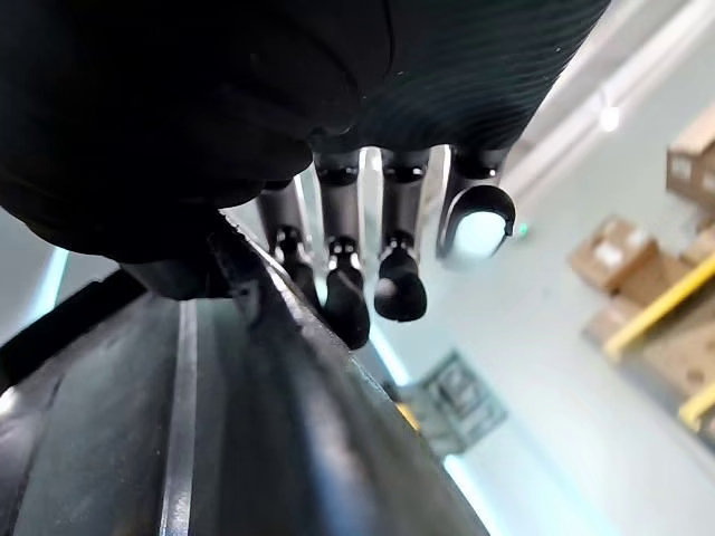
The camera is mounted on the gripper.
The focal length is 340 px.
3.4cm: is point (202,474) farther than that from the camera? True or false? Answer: True
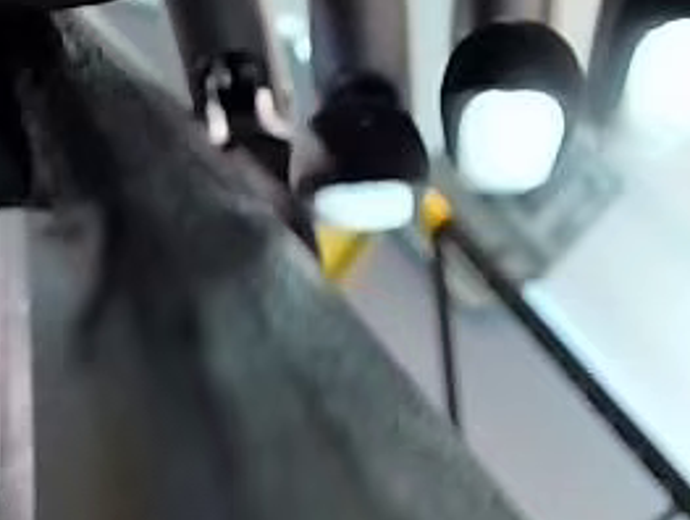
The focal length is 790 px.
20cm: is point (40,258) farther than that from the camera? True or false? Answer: False
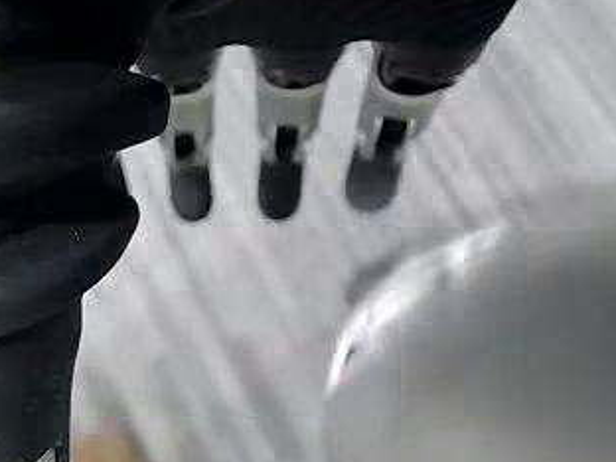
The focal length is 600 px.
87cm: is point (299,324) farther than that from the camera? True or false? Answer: False
